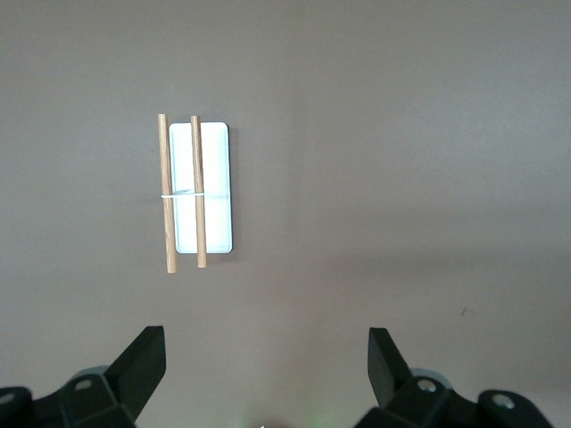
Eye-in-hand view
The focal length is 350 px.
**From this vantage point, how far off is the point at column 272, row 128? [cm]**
63.4

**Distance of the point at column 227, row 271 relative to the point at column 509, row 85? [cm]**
62.1

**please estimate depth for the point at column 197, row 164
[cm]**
54.3

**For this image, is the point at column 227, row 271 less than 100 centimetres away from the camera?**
yes

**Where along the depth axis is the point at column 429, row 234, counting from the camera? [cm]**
65.3

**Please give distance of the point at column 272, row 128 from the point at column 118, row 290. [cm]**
43.7

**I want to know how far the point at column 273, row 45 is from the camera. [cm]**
61.5

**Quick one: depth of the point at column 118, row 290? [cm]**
68.1

